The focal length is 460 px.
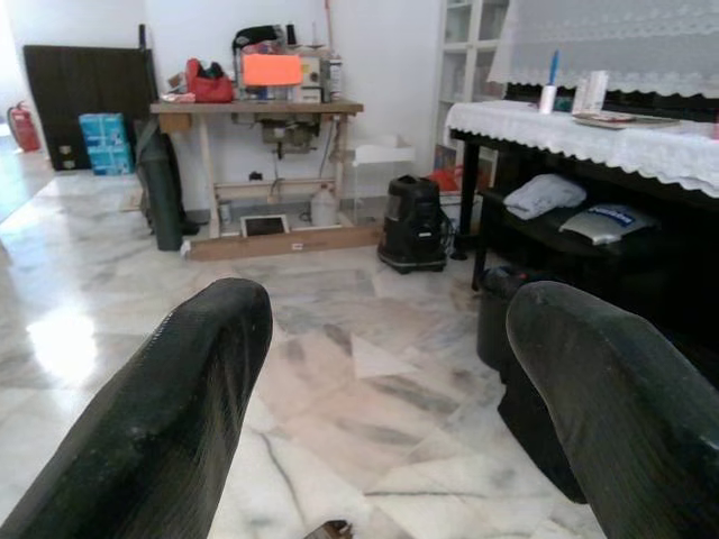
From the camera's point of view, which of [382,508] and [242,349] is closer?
[242,349]

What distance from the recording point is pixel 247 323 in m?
0.08

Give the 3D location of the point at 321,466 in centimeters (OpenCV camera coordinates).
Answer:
(-9.5, 47.2, 108.1)

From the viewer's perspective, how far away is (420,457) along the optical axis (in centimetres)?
110.8

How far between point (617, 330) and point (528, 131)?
1615 millimetres

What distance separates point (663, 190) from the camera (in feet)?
3.97

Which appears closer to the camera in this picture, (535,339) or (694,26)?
(535,339)

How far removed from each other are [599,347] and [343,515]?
1.04 m

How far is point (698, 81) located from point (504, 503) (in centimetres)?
120.6

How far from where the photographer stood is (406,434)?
3.845 feet

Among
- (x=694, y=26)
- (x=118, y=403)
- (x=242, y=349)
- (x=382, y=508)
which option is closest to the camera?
(x=118, y=403)

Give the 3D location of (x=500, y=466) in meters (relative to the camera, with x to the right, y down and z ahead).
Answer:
(0.330, 0.476, 1.087)

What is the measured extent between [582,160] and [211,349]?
1566mm

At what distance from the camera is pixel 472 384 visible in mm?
1348

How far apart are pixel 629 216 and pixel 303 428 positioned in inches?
42.46

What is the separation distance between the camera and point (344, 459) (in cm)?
109.8

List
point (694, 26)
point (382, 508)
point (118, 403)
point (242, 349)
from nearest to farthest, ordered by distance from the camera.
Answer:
point (118, 403) < point (242, 349) < point (382, 508) < point (694, 26)

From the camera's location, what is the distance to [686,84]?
1267 millimetres

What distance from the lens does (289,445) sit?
1137mm

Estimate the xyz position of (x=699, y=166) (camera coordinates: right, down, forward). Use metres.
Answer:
(0.813, -0.241, 1.100)

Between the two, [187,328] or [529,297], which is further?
[529,297]

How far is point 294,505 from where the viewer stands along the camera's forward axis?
994mm

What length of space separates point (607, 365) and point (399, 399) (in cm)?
127.0
